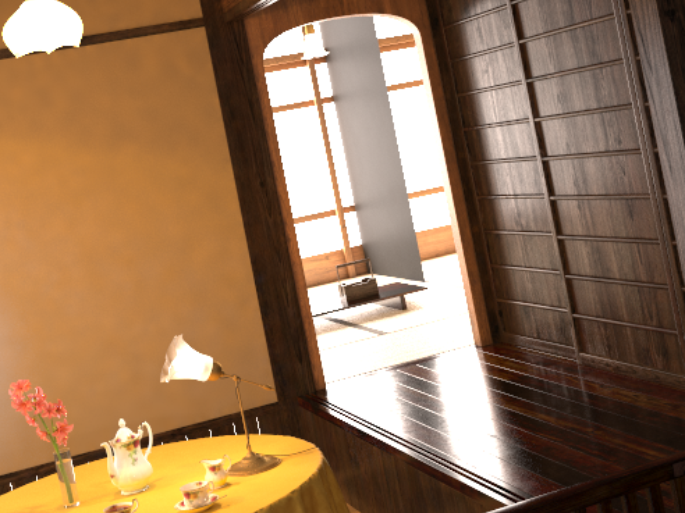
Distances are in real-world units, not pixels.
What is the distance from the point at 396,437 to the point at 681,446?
1.36 metres

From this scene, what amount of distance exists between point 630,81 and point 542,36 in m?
0.72

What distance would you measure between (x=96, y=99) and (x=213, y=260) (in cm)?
103

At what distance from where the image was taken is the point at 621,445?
4.65m

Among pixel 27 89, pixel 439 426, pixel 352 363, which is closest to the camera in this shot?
pixel 439 426

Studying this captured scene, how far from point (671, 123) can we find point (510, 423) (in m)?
2.63

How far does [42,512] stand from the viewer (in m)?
4.32

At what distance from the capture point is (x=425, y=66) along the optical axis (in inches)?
267

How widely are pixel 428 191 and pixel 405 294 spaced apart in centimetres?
276

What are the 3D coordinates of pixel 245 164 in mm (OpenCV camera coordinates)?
(-508, -482, 6458)

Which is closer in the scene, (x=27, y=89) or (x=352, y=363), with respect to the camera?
(x=27, y=89)

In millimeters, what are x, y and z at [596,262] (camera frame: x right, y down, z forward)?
(1165, 22, 5706)

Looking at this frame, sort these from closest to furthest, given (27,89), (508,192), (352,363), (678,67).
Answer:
(678,67) → (27,89) → (508,192) → (352,363)

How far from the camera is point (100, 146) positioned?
6223 millimetres

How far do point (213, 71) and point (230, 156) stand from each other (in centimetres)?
45

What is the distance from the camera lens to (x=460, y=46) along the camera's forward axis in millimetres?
6638

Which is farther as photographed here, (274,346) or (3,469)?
(274,346)

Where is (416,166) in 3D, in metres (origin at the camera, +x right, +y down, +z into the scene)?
(0.96, -1.17, 15.90)

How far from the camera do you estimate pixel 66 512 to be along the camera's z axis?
4.26 m

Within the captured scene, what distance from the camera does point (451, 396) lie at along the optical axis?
19.4ft

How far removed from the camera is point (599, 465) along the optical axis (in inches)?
176

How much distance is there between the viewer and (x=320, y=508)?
4105 millimetres

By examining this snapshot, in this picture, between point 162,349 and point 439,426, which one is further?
point 162,349
